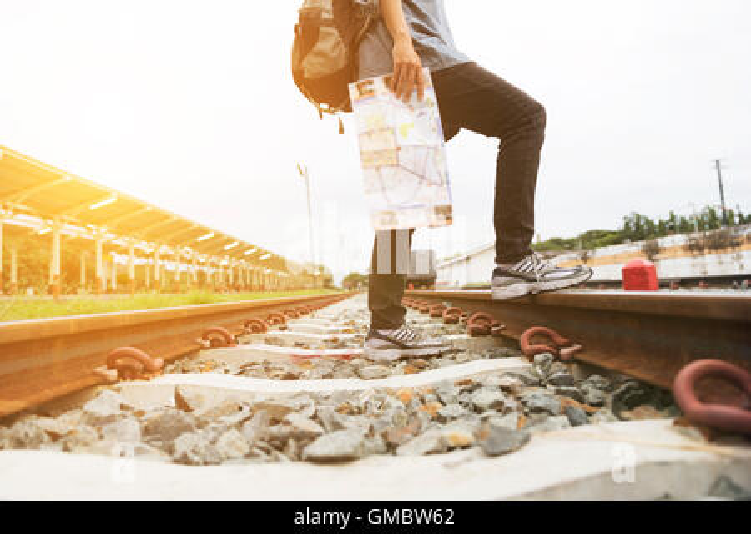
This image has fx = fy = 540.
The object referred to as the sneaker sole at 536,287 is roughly 0.3 m long.
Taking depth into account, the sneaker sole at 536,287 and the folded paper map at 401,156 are 0.6 m apart.
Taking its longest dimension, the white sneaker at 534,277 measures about 0.3 m.
